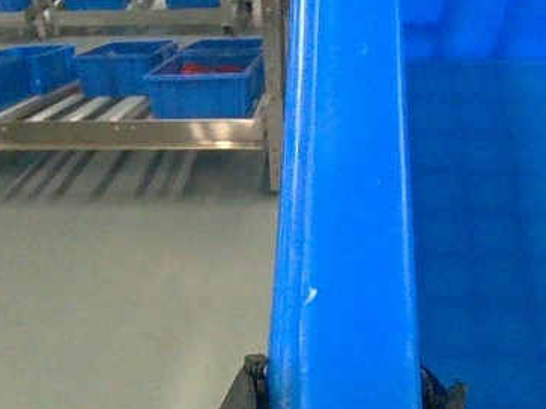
Tell me the distance from the camera to point (x=357, y=78). [centimetres]

10.1 centimetres.

Please report the distance between the lens and point (x=445, y=12). [centimetres]

27.8 centimetres.

quick q: point (x=295, y=75) under 30 centimetres from the cam?

Yes.

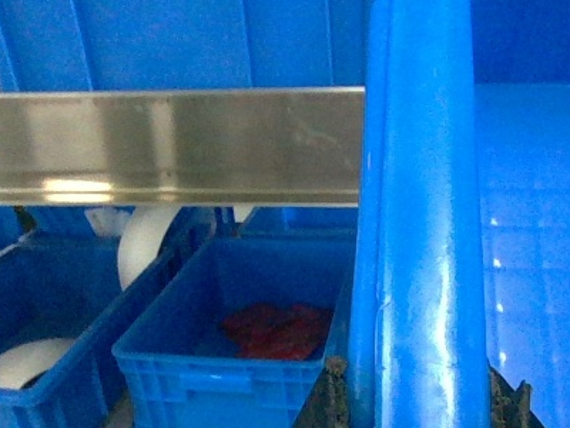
Tell me the distance from the camera to point (x=483, y=385). [centimetres]

7.5 centimetres.

Please report the distance between the lens and point (x=44, y=270). [centimetres]

117.1 centimetres.

quick q: point (x=227, y=260) under 71 centimetres from the cam?

No.

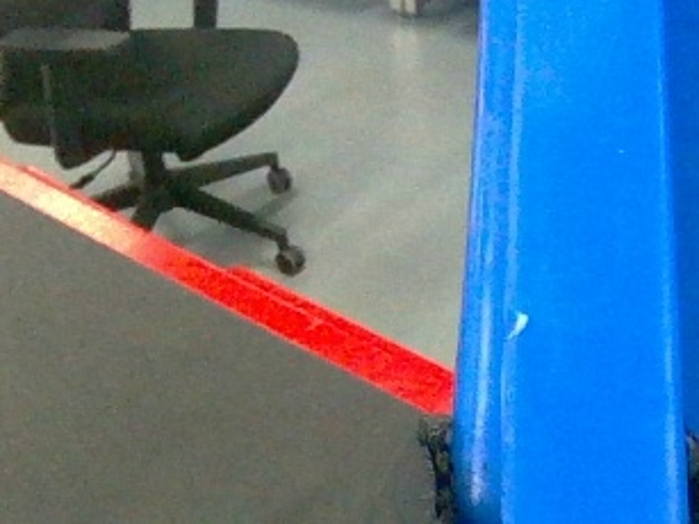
Tell me the distance from the camera to point (x=89, y=213). [centimetres]

74.3 centimetres.

Please report the distance between the lens and the dark mat near (x=1, y=463). [centimetres]

53.0 centimetres.

quick q: the red strip near (x=297, y=315) under 100 centimetres from the cam?

Yes.

